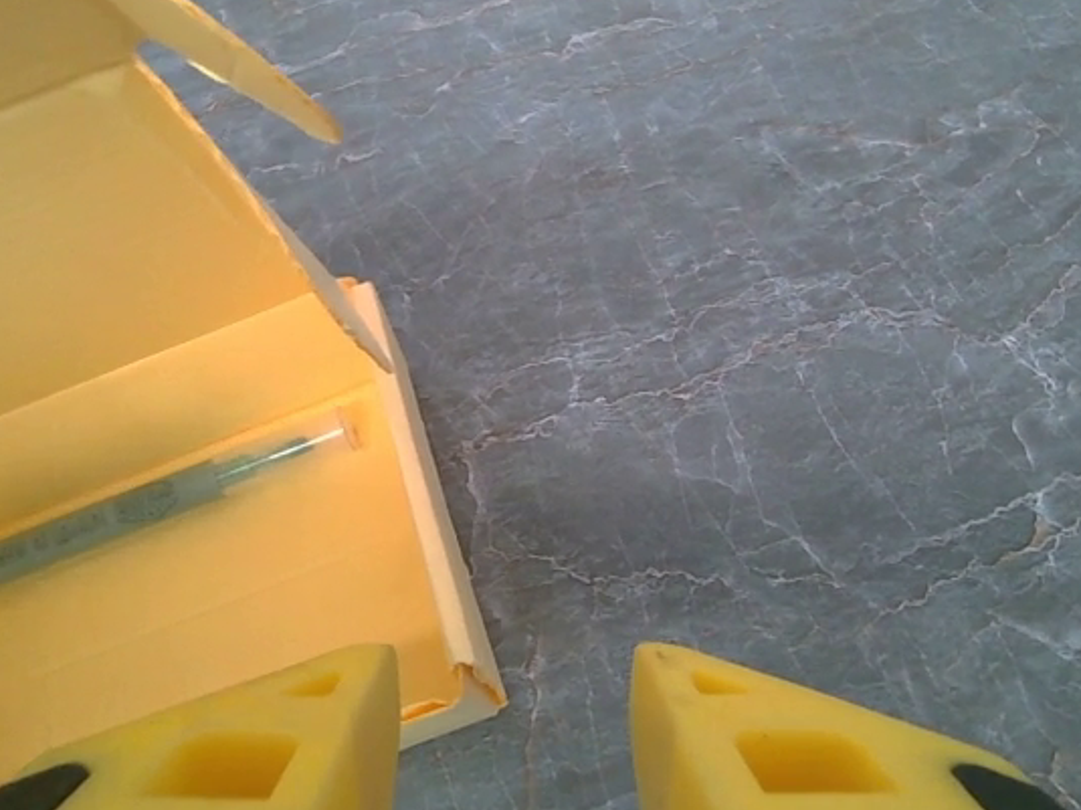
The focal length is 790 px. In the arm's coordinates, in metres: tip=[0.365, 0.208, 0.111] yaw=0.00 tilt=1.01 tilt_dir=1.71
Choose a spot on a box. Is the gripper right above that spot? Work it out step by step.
Box: at (93, 318)
Going straight down, the gripper lands at: (606, 761)
Error right in the picture ≈ -0.104 m
Error up in the picture ≈ 0.087 m
Picture right, in the arm's axes = (cos(yaw), sin(yaw)) = (cos(0.00), sin(0.00)) = (1.000, 0.000)
Picture up, in the arm's axes = (-sin(yaw), cos(yaw)) = (0.000, 1.000)
Move = error right · picture right + error up · picture up = -0.104 · (1.000, 0.000) + 0.087 · (0.000, 1.000) = (-0.104, 0.087) m
Target = tip + move = (0.365, 0.208) + (-0.104, 0.087) = (0.261, 0.295) m
Length of the move = √((-0.104)² + 0.087²) = 0.136 m
Lined up (within 0.02 m)? 0.136 ≥ 0.02, so no
